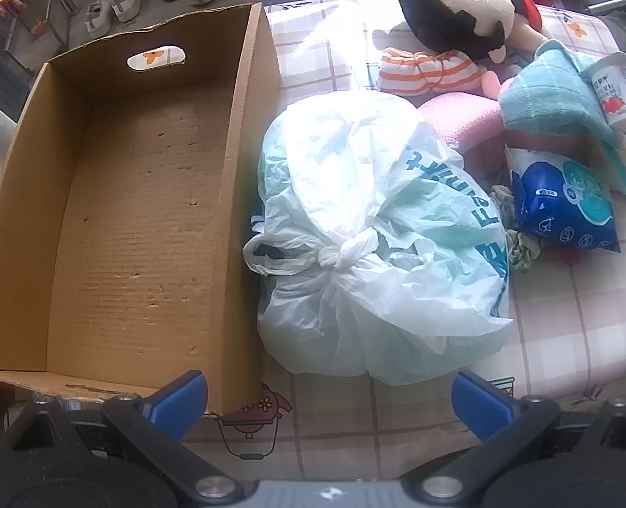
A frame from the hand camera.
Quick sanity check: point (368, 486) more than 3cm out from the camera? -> Yes.
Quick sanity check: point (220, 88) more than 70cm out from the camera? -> No.
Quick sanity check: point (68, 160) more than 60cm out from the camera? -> No.
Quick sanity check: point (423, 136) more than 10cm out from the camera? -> Yes.
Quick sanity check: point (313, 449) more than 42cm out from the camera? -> No.
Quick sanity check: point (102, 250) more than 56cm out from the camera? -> No.
